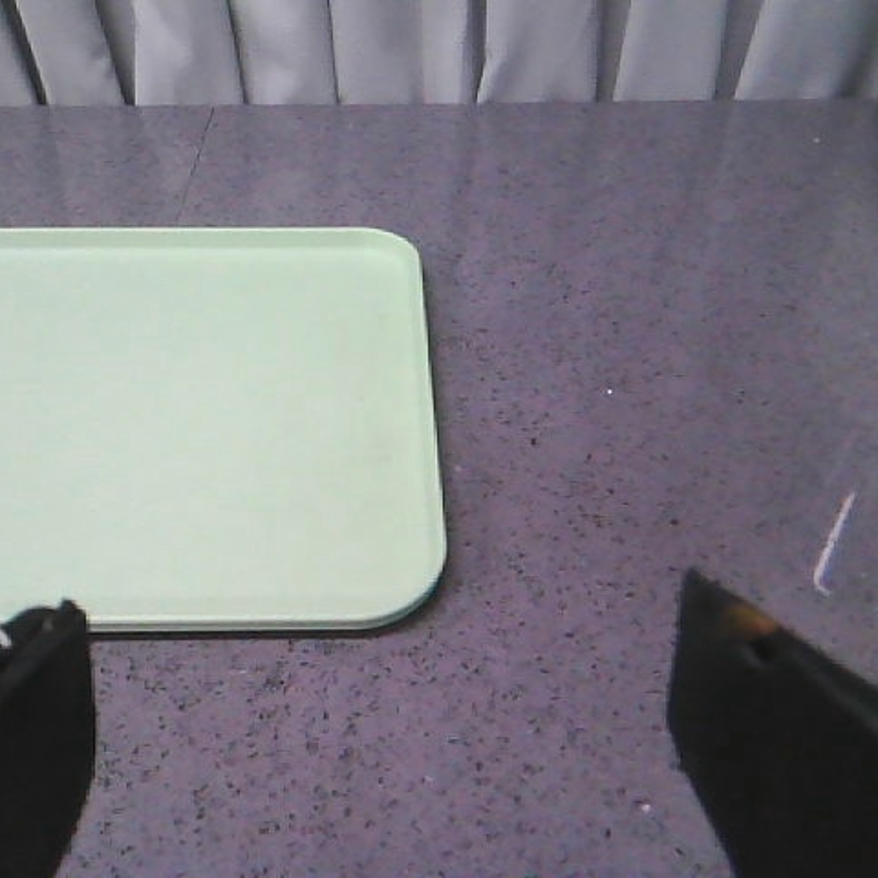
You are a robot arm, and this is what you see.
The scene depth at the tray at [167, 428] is 15.6 inches.
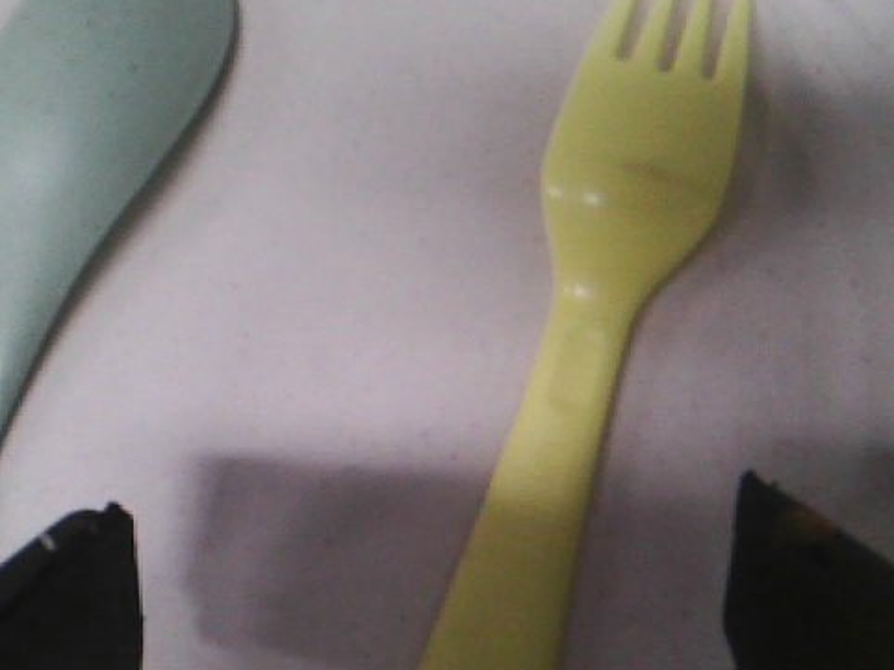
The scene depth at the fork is 5.2 inches.
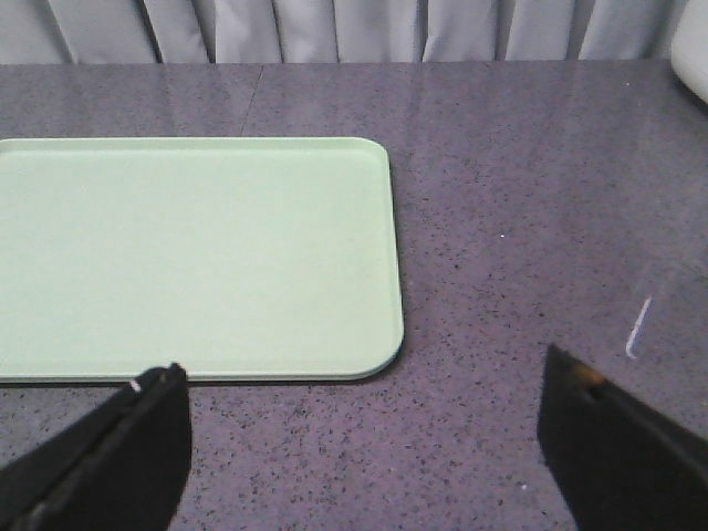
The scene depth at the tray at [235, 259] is 15.6 inches.
